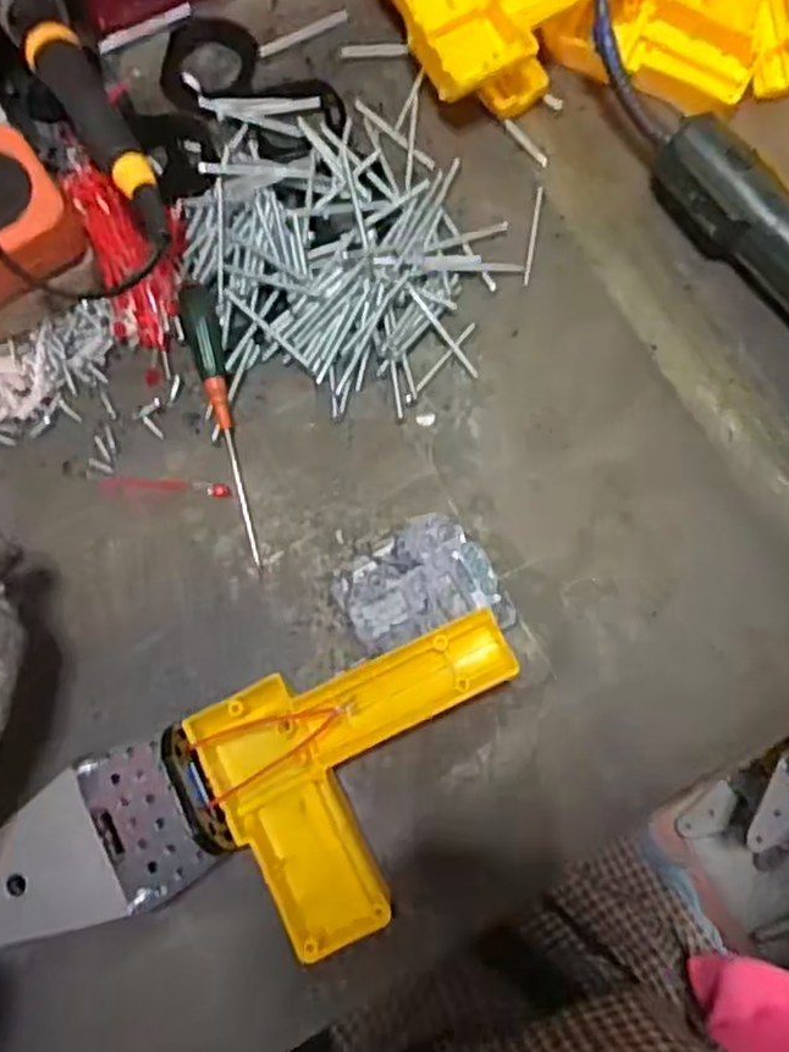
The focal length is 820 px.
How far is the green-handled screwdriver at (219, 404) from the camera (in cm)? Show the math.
Edges: (189, 281), (262, 567)
True span across the view ≈ 14.8 cm
Span in the image = √((262 − 189)² + (567 − 281)²) = 295 px
Depth = focal length × true span ÷ span in the image = 820 × 14.8 ÷ 295 = 41.1 cm
